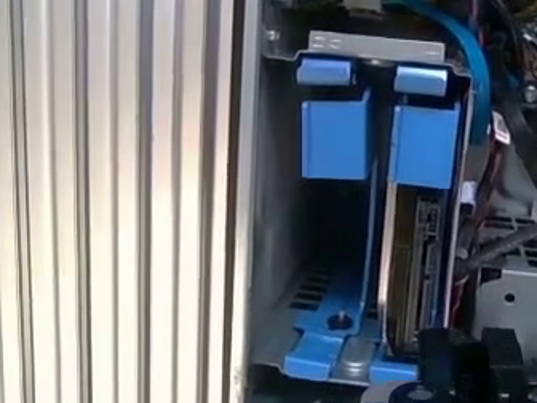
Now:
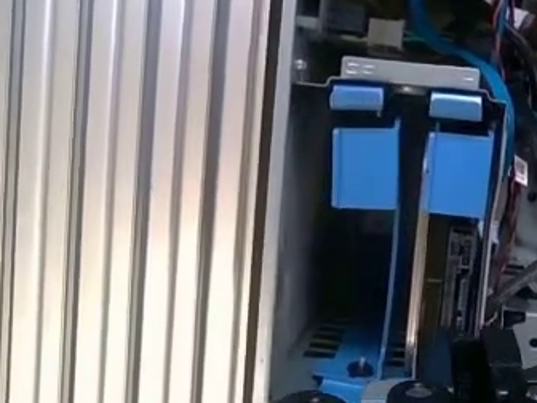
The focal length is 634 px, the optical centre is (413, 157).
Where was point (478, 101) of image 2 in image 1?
[443, 75]
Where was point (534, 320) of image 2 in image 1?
[510, 277]
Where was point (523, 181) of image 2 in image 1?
[505, 140]
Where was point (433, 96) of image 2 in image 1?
[399, 70]
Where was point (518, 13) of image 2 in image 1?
out of view
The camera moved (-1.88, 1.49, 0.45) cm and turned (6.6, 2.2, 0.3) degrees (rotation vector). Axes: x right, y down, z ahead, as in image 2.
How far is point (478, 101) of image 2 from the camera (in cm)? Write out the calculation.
Same point in image 1: (443, 75)
Lens distortion: small
With the camera's turn undone = (443, 75) rotated by (-6.6, -2.2, -0.3) degrees = (418, 148)
Parallax in x = 418 − 478 = -60 px
Pixels from centre = 418 − 413 = 5 px
Depth = (focal length × move right − pixels from centre × move ahead) ÷ parallax = (634 × (-1.88) − 5 × 0.45) ÷ (-60) = (-1191.92 − 2.25) ÷ (-60) = -1194.17 ÷ (-60) = 19.9 cm
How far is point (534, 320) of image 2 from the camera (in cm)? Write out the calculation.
Same point in image 1: (510, 277)
Lens distortion: small
With the camera's turn undone = (510, 277) rotated by (-6.6, -2.2, -0.3) degrees = (488, 353)
Parallax in x = 488 − 534 = -46 px
Pixels from centre = 488 − 413 = 75 px
Depth = (focal length × move right − pixels from centre × move ahead) ÷ parallax = (634 × (-1.88) − 75 × 0.45) ÷ (-46) = (-1191.92 − 33.75) ÷ (-46) = -1225.67 ÷ (-46) = 26.6 cm
